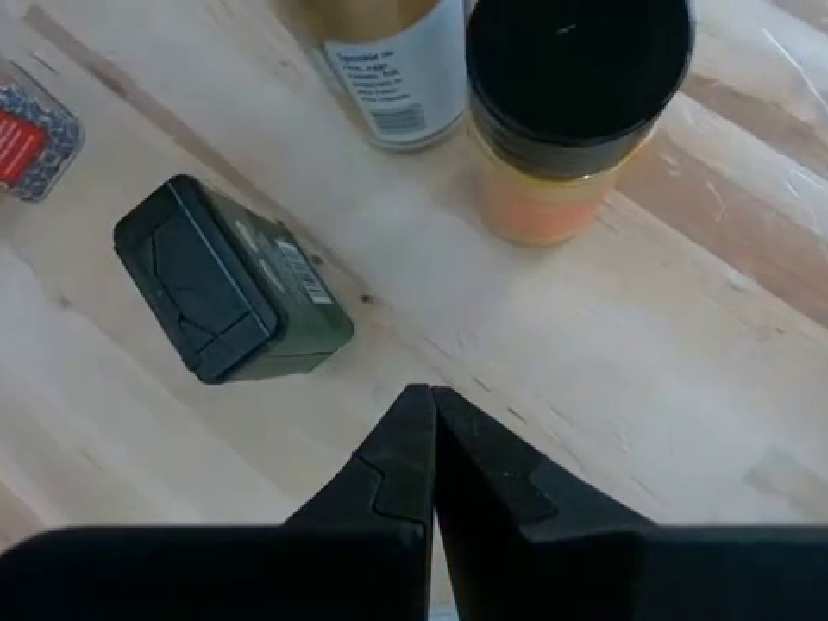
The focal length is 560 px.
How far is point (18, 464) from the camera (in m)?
0.260
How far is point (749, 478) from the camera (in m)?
0.201
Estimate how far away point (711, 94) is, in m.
0.210
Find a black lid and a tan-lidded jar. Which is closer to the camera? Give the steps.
Black lid: at (578, 61), depth ≈ 11.2 cm
Tan-lidded jar: at (382, 43), depth ≈ 14.9 cm
Compare the depths: 11.2 < 14.9
Closer to the camera: black lid
